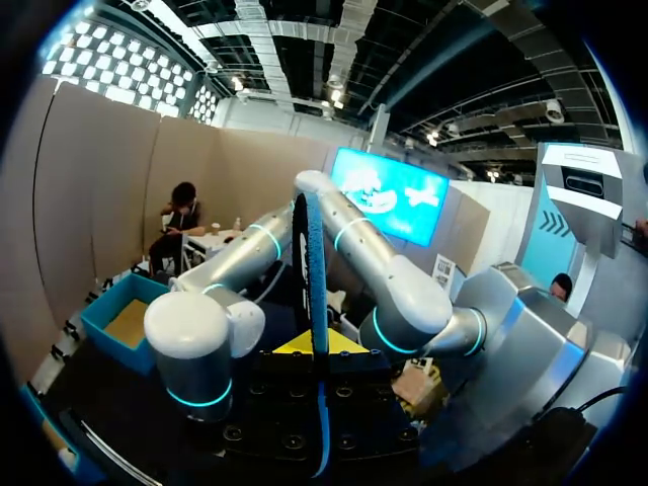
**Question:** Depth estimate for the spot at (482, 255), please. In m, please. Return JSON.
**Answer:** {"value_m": 2.36}

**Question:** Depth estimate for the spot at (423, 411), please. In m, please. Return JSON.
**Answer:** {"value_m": 1.28}

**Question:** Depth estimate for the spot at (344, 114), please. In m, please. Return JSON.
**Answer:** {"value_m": 7.06}

